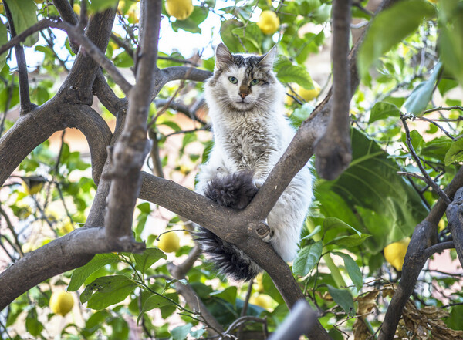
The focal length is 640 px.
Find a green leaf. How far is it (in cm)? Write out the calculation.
Position in the image: (371, 196)
Opposite edges: (351, 130), (403, 237)
Span in pixels = sqrt((403 - 351)^2 + (237 - 130)^2) = 119 px
True span: about 26.8 cm
Distance = focal length * true span / span in pixels = 640 * 26.8 / 119 = 144.1 cm
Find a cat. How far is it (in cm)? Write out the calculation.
Position in the image: (249, 156)
Opposite edges: (242, 55), (256, 274)
Span in pixels = sqrt((256 - 242)^2 + (274 - 55)^2) = 219 px
True span: about 46.5 cm
Distance = focal length * true span / span in pixels = 640 * 46.5 / 219 = 135.9 cm
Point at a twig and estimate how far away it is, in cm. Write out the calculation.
Position in the image: (419, 162)
Opposite edges: (400, 113), (447, 204)
Span in pixels = sqrt((447 - 400)^2 + (204 - 113)^2) = 102 px
True span: about 17.1 cm
Distance = focal length * true span / span in pixels = 640 * 17.1 / 102 = 107.3 cm
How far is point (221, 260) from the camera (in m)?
1.213
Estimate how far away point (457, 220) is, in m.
1.031
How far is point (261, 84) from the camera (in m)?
1.447
